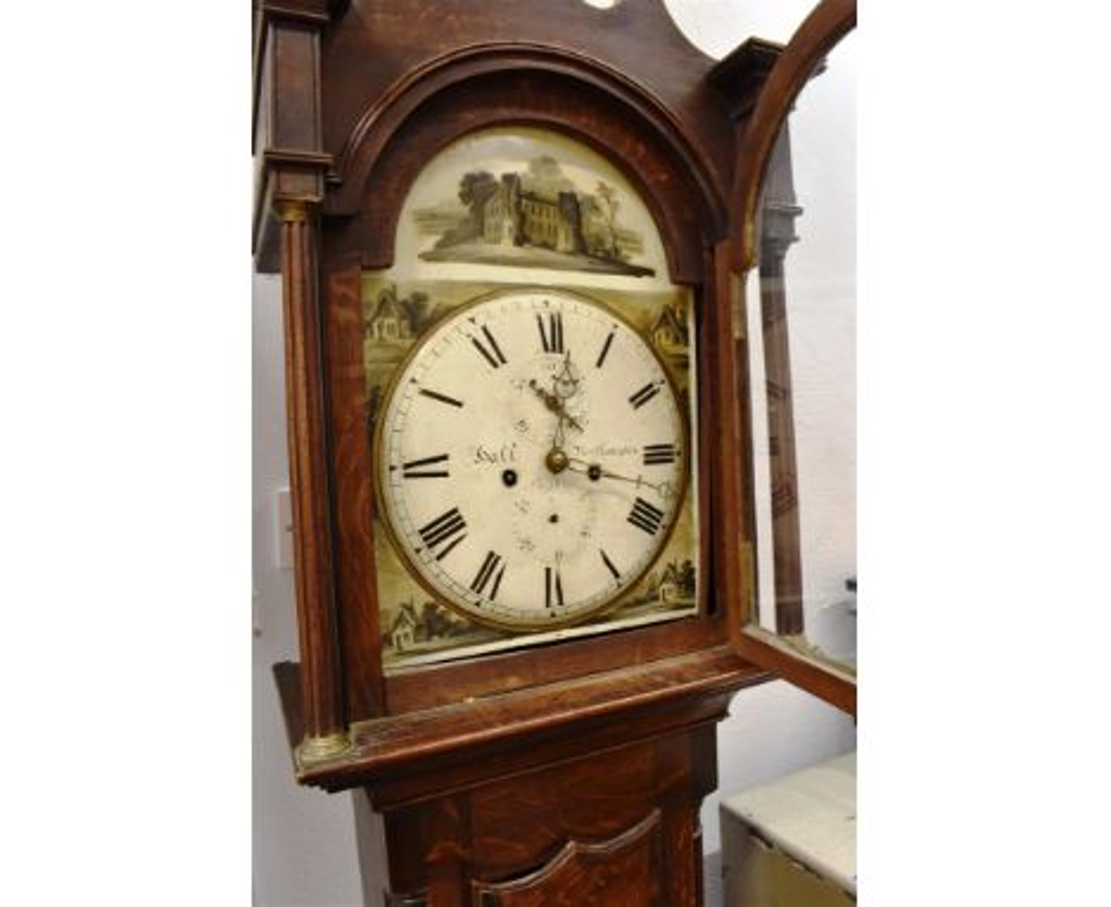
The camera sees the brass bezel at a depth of 844 mm.
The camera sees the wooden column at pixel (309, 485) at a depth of 784 mm.
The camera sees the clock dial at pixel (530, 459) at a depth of 893 mm.
